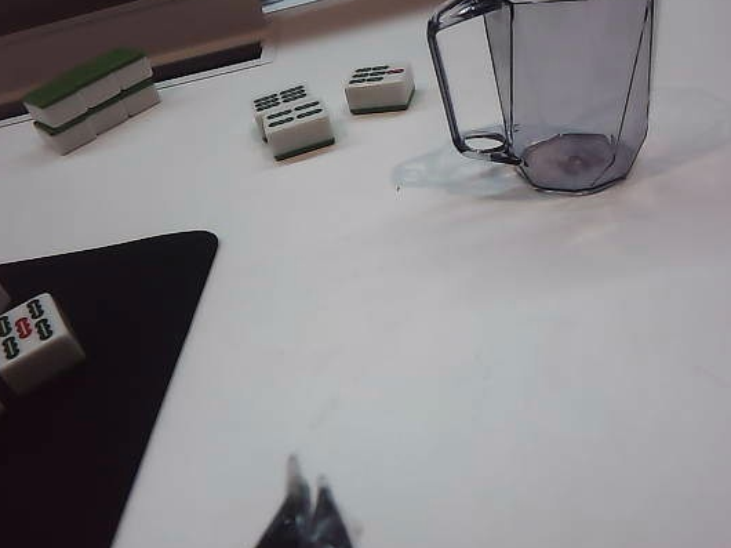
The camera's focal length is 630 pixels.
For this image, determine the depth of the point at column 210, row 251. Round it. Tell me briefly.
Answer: From the lens, the point at column 210, row 251 is about 35 centimeters away.
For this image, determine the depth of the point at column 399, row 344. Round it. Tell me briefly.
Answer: From the lens, the point at column 399, row 344 is about 27 centimeters away.
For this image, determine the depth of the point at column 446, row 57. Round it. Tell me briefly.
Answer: From the lens, the point at column 446, row 57 is about 50 centimeters away.
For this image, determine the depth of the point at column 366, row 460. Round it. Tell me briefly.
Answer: From the lens, the point at column 366, row 460 is about 23 centimeters away.
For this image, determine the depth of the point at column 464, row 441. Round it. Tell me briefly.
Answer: From the lens, the point at column 464, row 441 is about 23 centimeters away.
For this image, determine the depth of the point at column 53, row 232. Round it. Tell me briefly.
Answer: From the lens, the point at column 53, row 232 is about 42 centimeters away.
